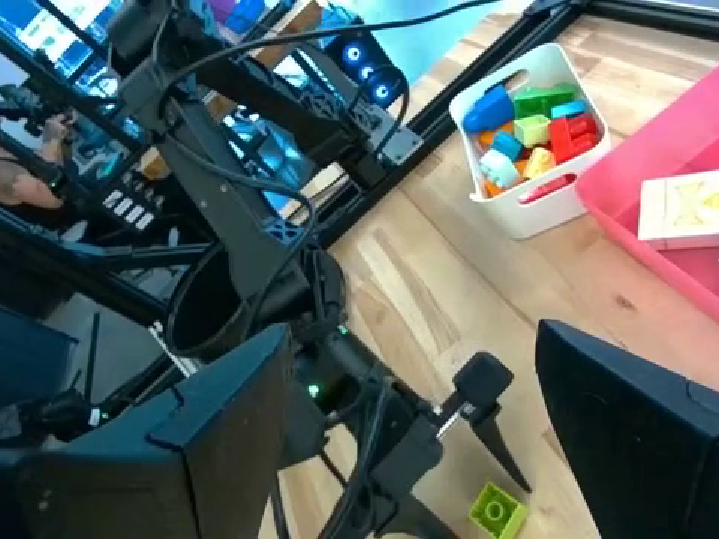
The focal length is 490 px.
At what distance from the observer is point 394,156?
701 mm

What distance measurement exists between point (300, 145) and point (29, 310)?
11.794 feet

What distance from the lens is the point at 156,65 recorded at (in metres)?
0.36

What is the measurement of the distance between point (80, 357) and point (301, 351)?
11.533ft

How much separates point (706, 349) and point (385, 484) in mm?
261

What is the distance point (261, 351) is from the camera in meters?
0.09

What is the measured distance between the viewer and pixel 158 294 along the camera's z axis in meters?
0.68

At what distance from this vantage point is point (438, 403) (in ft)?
1.56

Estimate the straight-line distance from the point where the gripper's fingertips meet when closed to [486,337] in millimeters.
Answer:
394

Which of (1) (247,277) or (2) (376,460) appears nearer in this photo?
(2) (376,460)

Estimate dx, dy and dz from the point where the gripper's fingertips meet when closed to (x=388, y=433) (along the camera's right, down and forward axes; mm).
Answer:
(5, 93, 222)

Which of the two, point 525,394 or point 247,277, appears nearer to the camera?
point 247,277

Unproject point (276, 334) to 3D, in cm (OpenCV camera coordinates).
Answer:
(-1.7, 1.3, 10.0)

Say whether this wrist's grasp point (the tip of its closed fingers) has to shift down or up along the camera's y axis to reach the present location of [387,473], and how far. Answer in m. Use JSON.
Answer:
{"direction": "down", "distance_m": 0.118}

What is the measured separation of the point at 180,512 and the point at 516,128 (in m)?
0.54

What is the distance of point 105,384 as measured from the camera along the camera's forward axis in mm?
2866

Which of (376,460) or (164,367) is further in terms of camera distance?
(164,367)

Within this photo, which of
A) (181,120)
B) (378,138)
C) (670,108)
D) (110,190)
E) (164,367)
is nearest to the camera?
(181,120)

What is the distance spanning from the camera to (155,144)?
37.9 cm

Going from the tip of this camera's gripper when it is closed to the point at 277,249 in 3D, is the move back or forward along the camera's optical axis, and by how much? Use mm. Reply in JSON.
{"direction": "forward", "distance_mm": 268}

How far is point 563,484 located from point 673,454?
35.8cm

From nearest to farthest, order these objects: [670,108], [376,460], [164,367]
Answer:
[376,460]
[670,108]
[164,367]

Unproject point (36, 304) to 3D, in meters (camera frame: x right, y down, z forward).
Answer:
(-2.225, 0.242, 3.437)

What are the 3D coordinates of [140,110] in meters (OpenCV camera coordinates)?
(-0.164, -0.120, 0.370)

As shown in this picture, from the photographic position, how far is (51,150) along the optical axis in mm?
1741

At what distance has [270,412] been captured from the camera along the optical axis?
90mm

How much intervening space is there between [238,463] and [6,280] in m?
3.93
